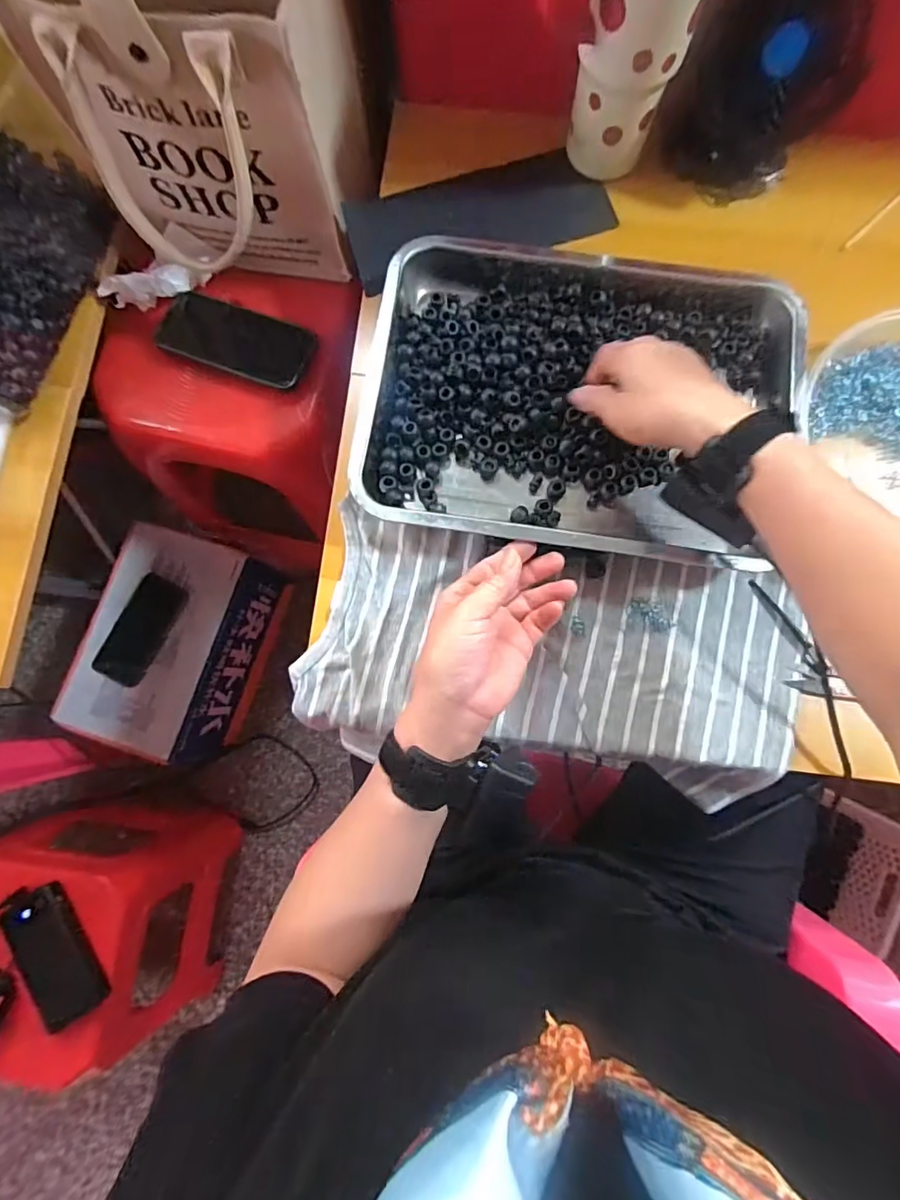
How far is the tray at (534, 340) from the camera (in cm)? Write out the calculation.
Endpoints: (373, 348), (794, 408)
True size ≈ 35.6 cm
Apparent size = √((794 − 373)² + (408 − 348)²) = 425 px
Focal length ≈ 510 px
Depth = focal length × true size / apparent size = 510 × 35.6 / 425 = 42.7 cm
